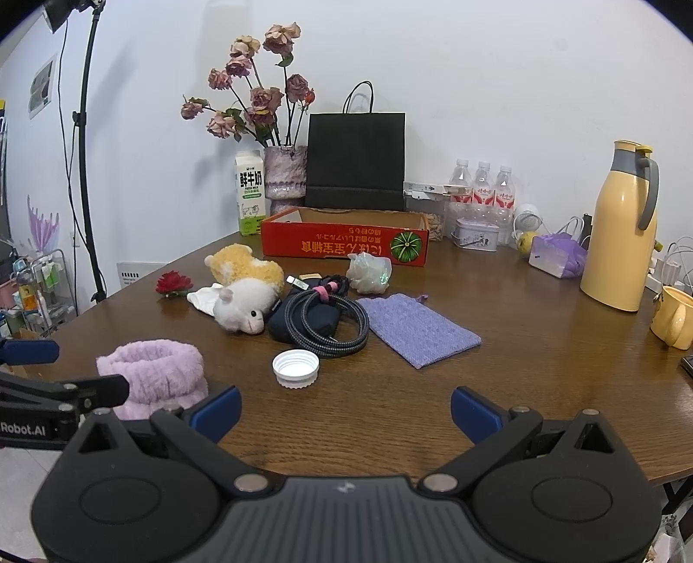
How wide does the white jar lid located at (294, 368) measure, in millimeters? about 40 millimeters
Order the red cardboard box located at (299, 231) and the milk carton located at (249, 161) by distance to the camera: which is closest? the red cardboard box
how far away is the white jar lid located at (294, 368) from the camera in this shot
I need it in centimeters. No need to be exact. about 28 centimeters
